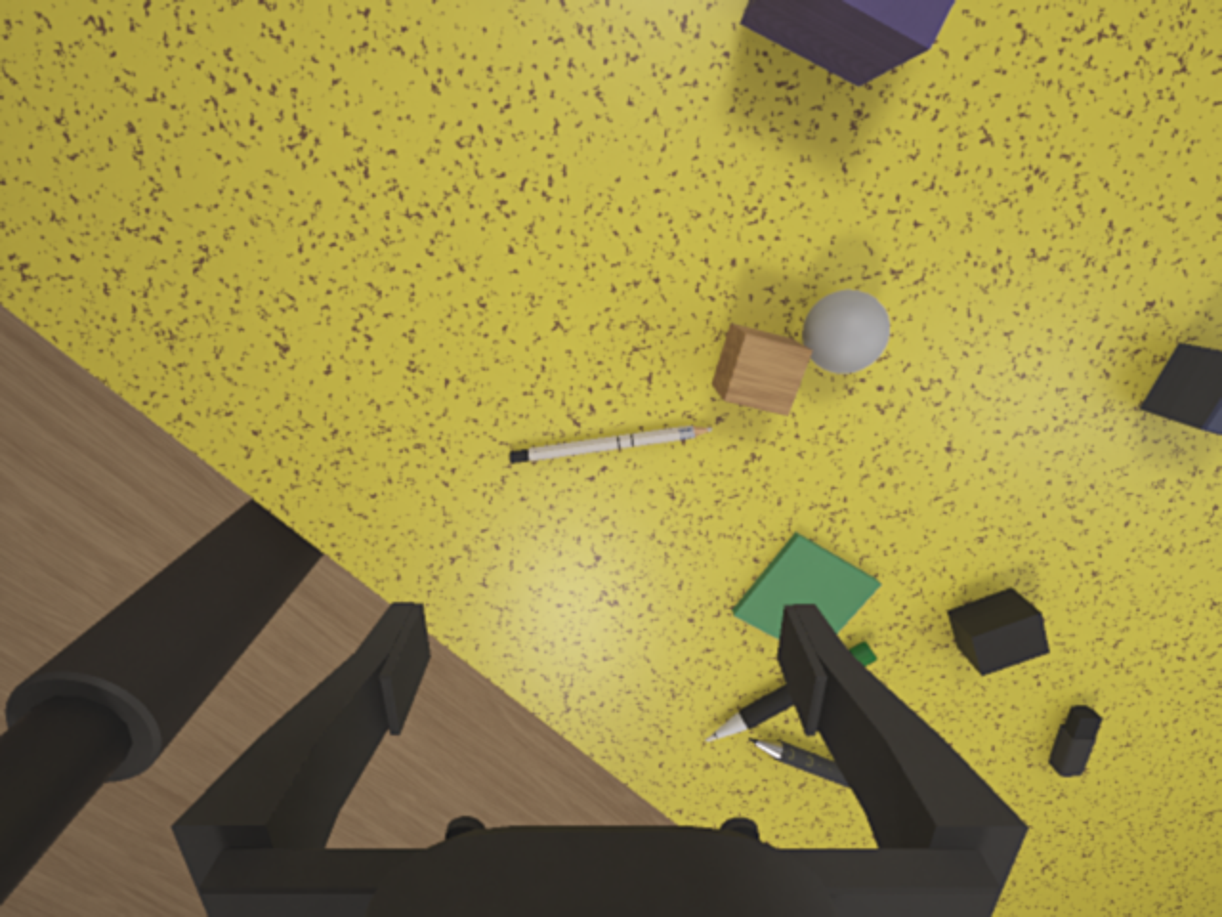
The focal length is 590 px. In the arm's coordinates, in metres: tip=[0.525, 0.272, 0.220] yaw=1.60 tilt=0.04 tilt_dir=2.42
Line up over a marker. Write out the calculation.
Marker: at (778, 700)
Spot straight below the gripper: (596, 397)
Error right in the image ≈ 0.117 m
Error up in the image ≈ -0.199 m
Image right, in the arm's axes = (cos(yaw), sin(yaw)) = (cos(1.60), sin(1.60)) = (-0.029, 1.000)
Image up, in the arm's axes = (-sin(yaw), cos(yaw)) = (-1.000, -0.029)
Move = error right × image right + error up × image up = 0.117 × (-0.029, 1.000) + (-0.199) × (-1.000, -0.029) = (0.196, 0.123) m
New position = tip + move = (0.525, 0.272) + (0.196, 0.123) = (0.721, 0.395) m
Length of the move = √(0.196² + 0.123²) = 0.231 m
Lined up to begin with (within 0.02 m)? 0.231 ≥ 0.02, so no
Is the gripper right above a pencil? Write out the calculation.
Pencil: at (606, 444)
Spot straight below the gripper: (596, 397)
Error right in the image ≈ 0.005 m
Error up in the image ≈ -0.024 m
Image right, in the arm's axes = (cos(yaw), sin(yaw)) = (cos(1.60), sin(1.60)) = (-0.029, 1.000)
Image up, in the arm's axes = (-sin(yaw), cos(yaw)) = (-1.000, -0.029)
Move = error right × image right + error up × image up = 0.005 × (-0.029, 1.000) + (-0.024) × (-1.000, -0.029) = (0.024, 0.006) m
New position = tip + move = (0.525, 0.272) + (0.024, 0.006) = (0.549, 0.278) m
Length of the move = √(0.024² + 0.006²) = 0.025 m
Lined up (within 0.02 m)? 0.025 ≥ 0.02, so no
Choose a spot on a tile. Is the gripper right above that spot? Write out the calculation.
Tile: at (806, 581)
Spot straight below the gripper: (596, 397)
Error right in the image ≈ 0.126 m
Error up in the image ≈ -0.113 m
Image right, in the arm's axes = (cos(yaw), sin(yaw)) = (cos(1.60), sin(1.60)) = (-0.029, 1.000)
Image up, in the arm's axes = (-sin(yaw), cos(yaw)) = (-1.000, -0.029)
Move = error right × image right + error up × image up = 0.126 × (-0.029, 1.000) + (-0.113) × (-1.000, -0.029) = (0.109, 0.129) m
New position = tip + move = (0.525, 0.272) + (0.109, 0.129) = (0.634, 0.401) m
Length of the move = √(0.109² + 0.129²) = 0.169 m
Lined up (within 0.02 m)? 0.169 ≥ 0.02, so no
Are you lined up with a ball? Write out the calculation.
Ball: at (846, 331)
Spot straight below the gripper: (596, 397)
Error right in the image ≈ 0.113 m
Error up in the image ≈ 0.042 m
Image right, in the arm's axes = (cos(yaw), sin(yaw)) = (cos(1.60), sin(1.60)) = (-0.029, 1.000)
Image up, in the arm's axes = (-sin(yaw), cos(yaw)) = (-1.000, -0.029)
Move = error right × image right + error up × image up = 0.113 × (-0.029, 1.000) + 0.042 × (-1.000, -0.029) = (-0.045, 0.112) m
New position = tip + move = (0.525, 0.272) + (-0.045, 0.112) = (0.480, 0.384) m
Length of the move = √((-0.045)² + 0.112²) = 0.121 m
Lined up (within 0.02 m)? 0.121 ≥ 0.02, so no
